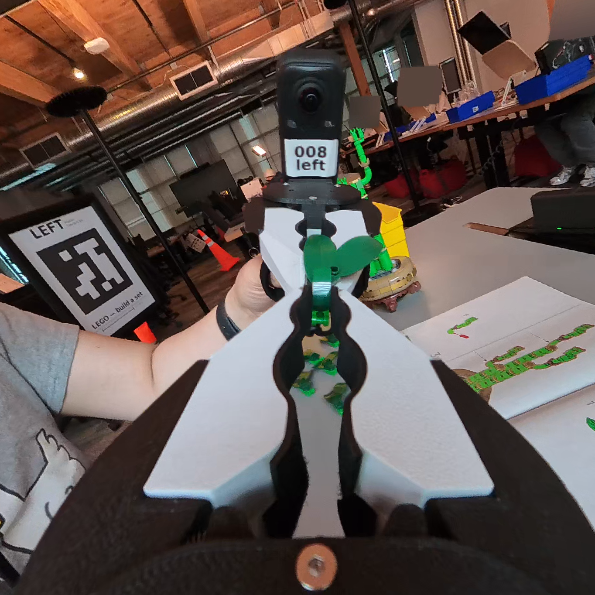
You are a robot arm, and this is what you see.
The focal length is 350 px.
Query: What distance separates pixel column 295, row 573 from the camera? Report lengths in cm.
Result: 4.7cm
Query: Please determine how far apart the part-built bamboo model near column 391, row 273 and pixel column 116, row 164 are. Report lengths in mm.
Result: 2853mm
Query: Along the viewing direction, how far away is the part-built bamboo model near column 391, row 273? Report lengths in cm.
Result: 49.1cm
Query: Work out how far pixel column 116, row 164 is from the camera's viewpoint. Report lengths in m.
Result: 2.769m
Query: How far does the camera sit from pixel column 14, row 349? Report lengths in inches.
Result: 15.9in
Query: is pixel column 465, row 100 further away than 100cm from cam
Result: yes
